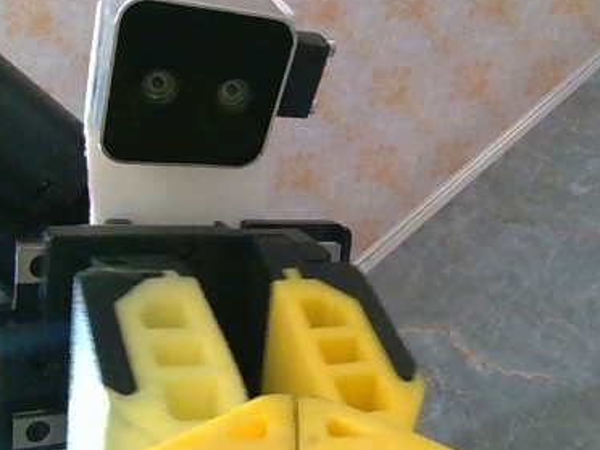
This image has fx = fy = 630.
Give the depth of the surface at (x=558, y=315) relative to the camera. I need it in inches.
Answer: approximately 18.6 inches
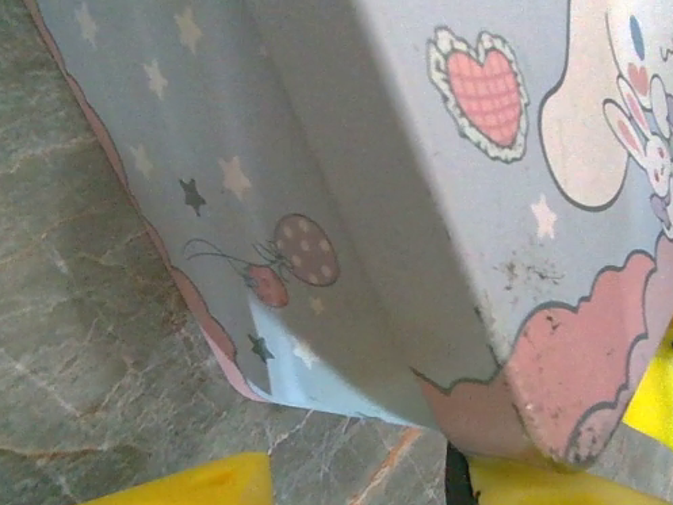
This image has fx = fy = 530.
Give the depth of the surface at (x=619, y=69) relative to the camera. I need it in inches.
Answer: approximately 3.4 inches
